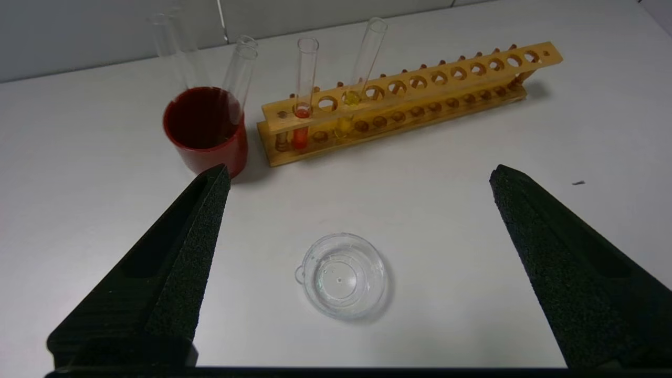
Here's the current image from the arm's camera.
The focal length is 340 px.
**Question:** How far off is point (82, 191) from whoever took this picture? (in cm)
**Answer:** 39.7 cm

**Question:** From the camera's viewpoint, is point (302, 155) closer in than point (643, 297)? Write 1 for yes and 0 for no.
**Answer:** 0

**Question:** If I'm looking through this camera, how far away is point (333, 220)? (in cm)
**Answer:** 41.9 cm

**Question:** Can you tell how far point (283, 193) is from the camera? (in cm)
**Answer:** 42.5 cm

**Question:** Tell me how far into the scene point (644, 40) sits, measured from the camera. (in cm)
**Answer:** 63.4 cm

